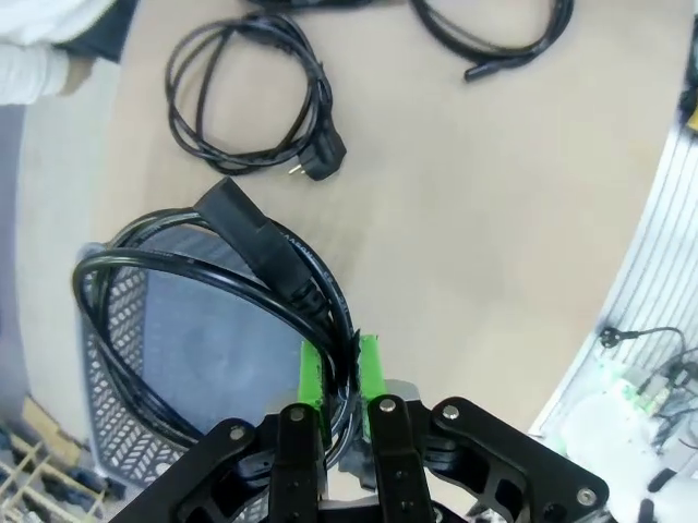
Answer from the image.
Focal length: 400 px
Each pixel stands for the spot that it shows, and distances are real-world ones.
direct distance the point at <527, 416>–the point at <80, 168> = 163.9cm
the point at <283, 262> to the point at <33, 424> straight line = 278.1cm
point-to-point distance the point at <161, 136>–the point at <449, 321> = 36.2cm
